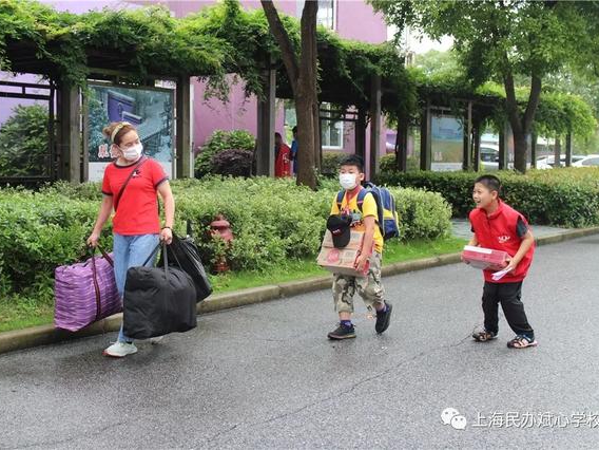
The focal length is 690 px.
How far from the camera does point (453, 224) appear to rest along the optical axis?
49.5ft

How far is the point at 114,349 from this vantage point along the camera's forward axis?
5.41m

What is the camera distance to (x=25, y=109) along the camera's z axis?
16160mm

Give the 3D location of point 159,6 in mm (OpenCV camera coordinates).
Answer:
(-2559, -3989, 12631)

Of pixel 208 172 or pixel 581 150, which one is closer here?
pixel 208 172

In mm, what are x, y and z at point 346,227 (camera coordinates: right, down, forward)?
(391, 22, 5773)

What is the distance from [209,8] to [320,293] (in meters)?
7.96

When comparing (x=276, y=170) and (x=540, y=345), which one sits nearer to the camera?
(x=540, y=345)

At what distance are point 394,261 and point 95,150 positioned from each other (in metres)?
6.54

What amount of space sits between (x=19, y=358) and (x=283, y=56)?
811 centimetres

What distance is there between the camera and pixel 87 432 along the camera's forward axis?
12.9 feet

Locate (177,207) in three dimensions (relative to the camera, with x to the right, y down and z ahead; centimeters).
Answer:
(-142, -20, 805)

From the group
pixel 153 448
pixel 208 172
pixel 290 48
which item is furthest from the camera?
pixel 208 172

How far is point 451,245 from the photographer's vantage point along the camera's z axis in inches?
454

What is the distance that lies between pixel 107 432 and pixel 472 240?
3.47m

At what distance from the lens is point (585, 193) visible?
15.5m

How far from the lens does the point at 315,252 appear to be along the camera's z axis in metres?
9.49

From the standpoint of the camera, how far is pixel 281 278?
328 inches

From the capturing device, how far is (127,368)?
5.17 m

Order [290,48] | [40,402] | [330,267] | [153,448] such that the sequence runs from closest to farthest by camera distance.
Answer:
[153,448], [40,402], [330,267], [290,48]

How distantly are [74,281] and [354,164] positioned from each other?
8.12 feet

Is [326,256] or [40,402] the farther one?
[326,256]

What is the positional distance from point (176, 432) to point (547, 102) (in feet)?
75.8
